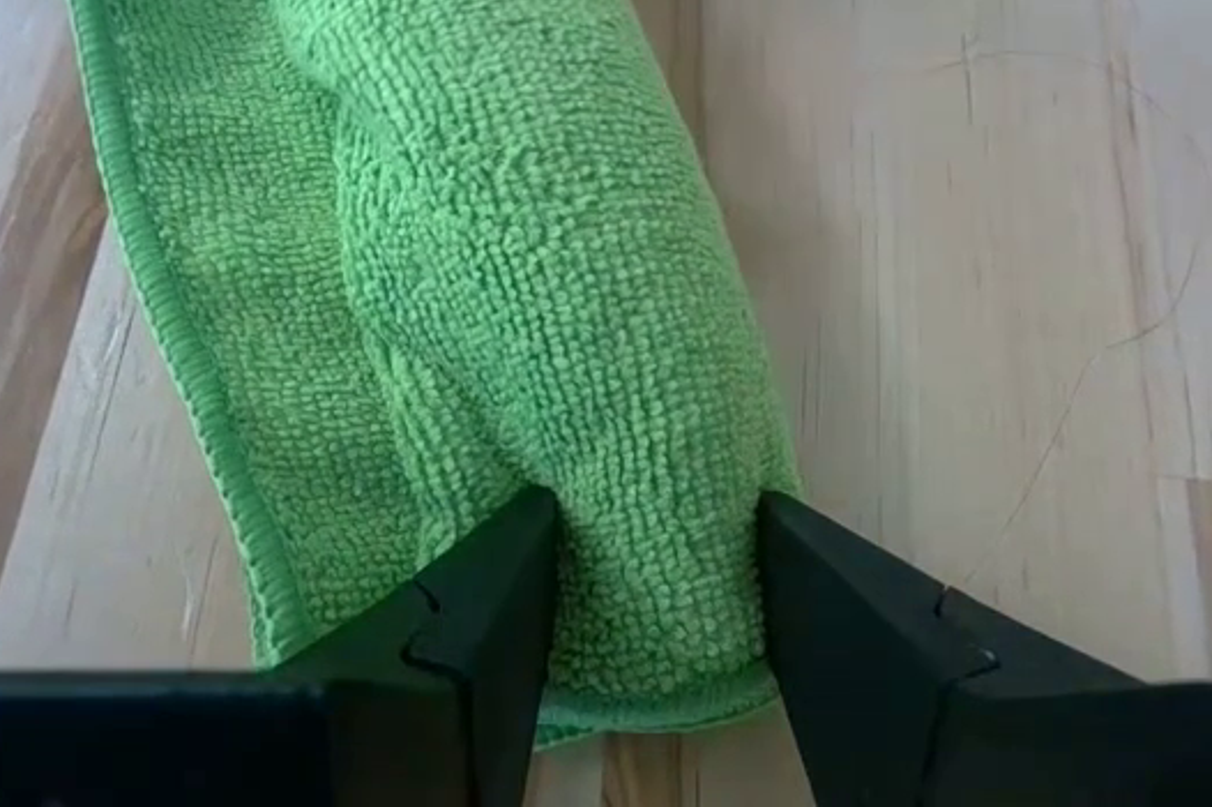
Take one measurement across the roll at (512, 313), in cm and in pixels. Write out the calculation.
Physical size ≈ 9.0 cm
Edge pixels: (190, 412), (732, 246)
Size in pixels = √((732 - 190)² + (412 - 246)²) = 567 px
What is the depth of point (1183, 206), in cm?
13.4
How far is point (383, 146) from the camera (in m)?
0.112
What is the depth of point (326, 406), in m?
0.121
